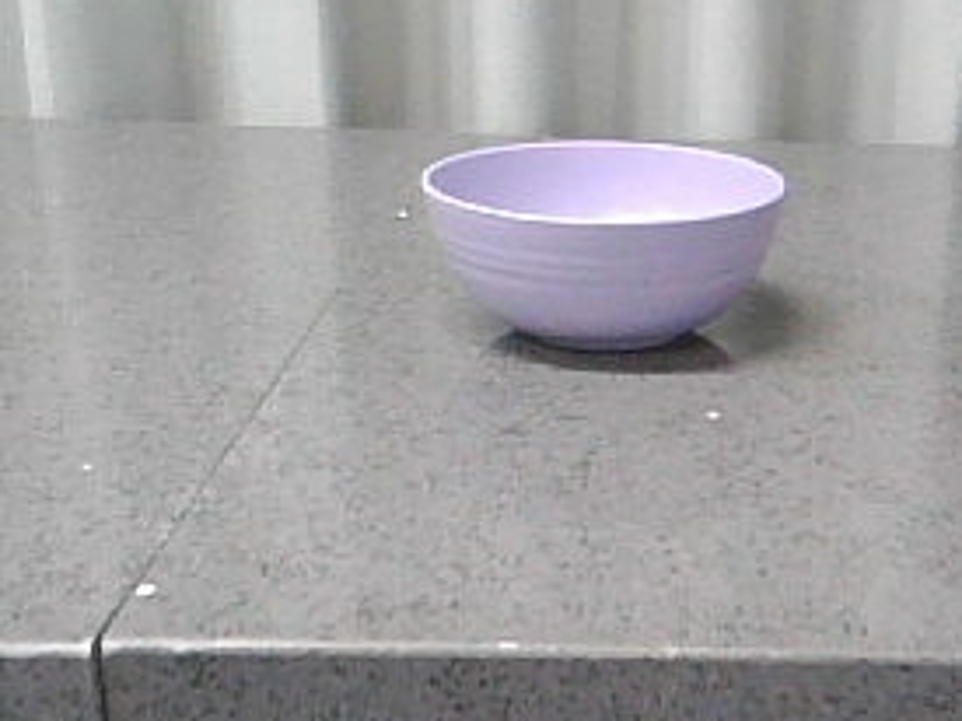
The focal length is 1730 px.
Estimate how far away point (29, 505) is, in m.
0.492
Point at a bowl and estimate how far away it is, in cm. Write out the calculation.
Location: (599, 243)
Opposite edges: (442, 245), (767, 245)
Apparent size = 767 - 442 = 325 px
Actual size ~ 11.4 cm
Depth = focal length * actual size / apparent size = 1730 * 11.4 / 325 = 60.7 cm
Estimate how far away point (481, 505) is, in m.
0.501
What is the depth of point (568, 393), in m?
0.590
